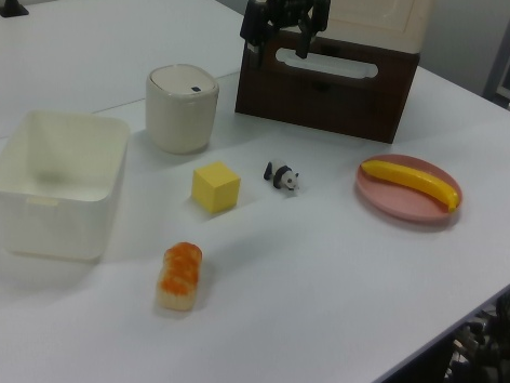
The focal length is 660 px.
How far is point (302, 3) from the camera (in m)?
0.99
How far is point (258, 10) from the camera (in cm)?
95.0
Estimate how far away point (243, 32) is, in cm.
98.5
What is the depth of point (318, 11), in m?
1.03
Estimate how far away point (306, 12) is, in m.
0.99
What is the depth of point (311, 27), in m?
1.02
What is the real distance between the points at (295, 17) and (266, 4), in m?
0.06
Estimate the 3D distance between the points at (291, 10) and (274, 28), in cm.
3.5
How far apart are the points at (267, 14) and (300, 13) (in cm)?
5.0
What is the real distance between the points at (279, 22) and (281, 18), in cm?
0.6
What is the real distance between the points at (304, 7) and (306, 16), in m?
0.01
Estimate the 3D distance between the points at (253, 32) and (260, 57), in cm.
5.1
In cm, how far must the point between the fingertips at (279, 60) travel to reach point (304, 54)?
4.4
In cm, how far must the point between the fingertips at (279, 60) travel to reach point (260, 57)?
5.1
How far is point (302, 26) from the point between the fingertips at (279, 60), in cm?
6.3
